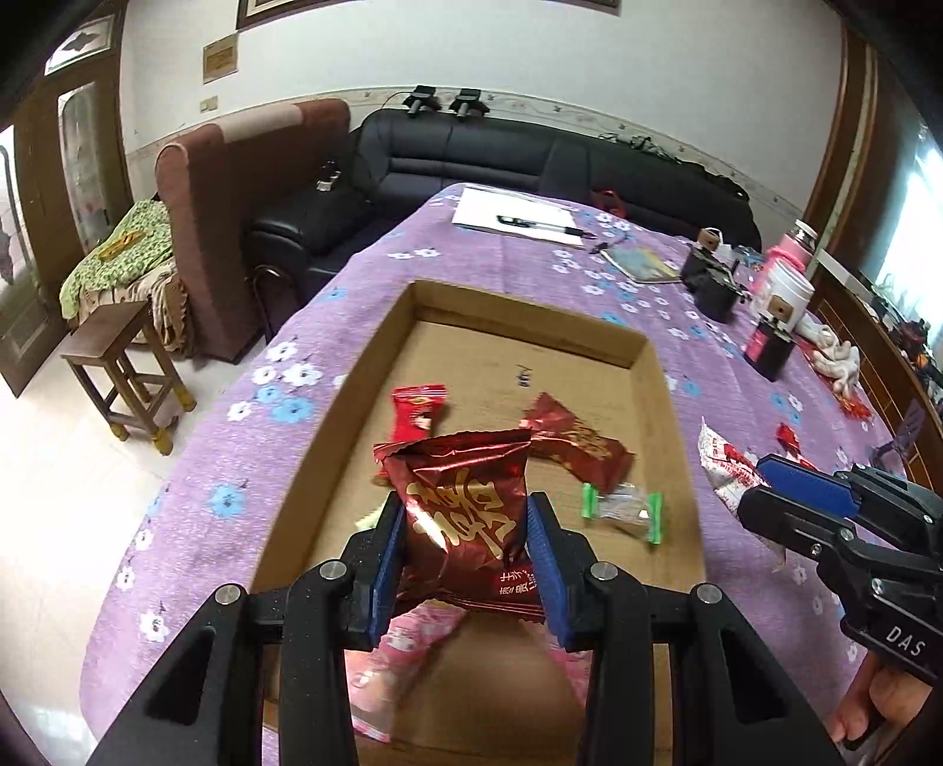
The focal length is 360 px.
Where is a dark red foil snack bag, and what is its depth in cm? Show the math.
Location: (594, 458)
Opposite edges: (561, 464), (587, 425)
Span in the image = √((587 - 561)² + (464 - 425)²) = 47 px
Actual span ≈ 2.8 cm
Depth = focal length × actual span / span in the image = 360 × 2.8 / 47 = 21.4 cm
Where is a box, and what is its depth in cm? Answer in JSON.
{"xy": [489, 697], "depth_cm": 12.8}
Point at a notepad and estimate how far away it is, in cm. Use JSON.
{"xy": [479, 208], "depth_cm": 49.2}
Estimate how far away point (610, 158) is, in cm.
111.2
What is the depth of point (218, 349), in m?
1.18
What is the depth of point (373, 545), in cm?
8.8
